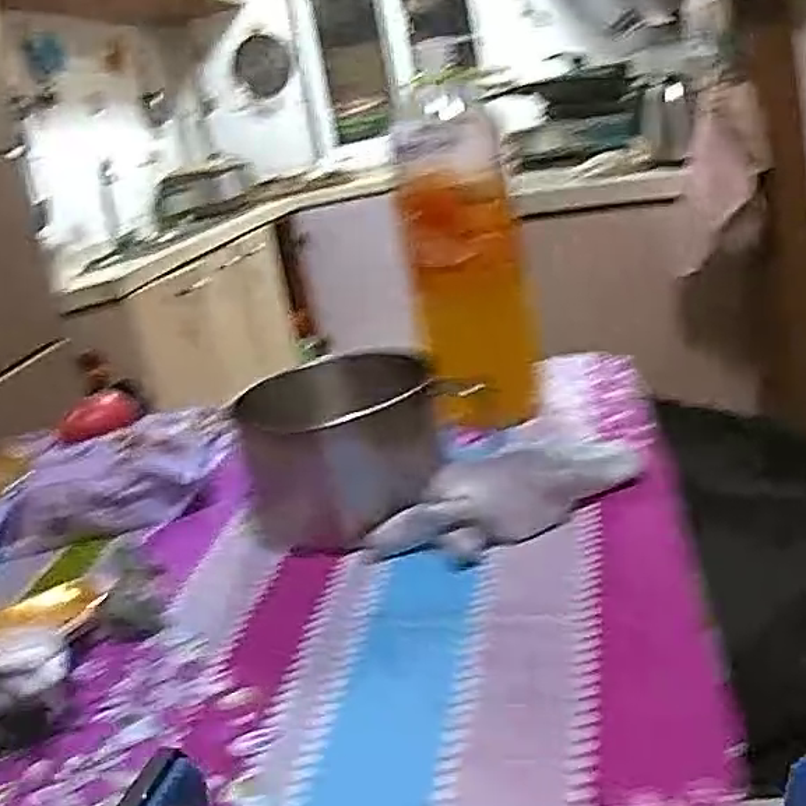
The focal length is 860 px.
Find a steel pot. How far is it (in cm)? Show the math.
Position in the image: (341, 446)
Opposite edges: (248, 472), (439, 431)
Apparent size = √((439 − 248)² + (472 − 431)²) = 195 px
Actual size ≈ 12.1 cm
Depth = focal length × actual size / apparent size = 860 × 12.1 / 195 = 53.4 cm
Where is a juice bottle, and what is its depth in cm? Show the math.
Position in the image: (457, 218)
Opposite edges: (406, 247), (519, 225)
Apparent size = √((519 − 406)² + (247 − 225)²) = 115 px
Actual size ≈ 8.5 cm
Depth = focal length × actual size / apparent size = 860 × 8.5 / 115 = 63.6 cm
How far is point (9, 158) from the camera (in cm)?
116.2
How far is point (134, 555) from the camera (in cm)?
52.1
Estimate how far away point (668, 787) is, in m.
0.317
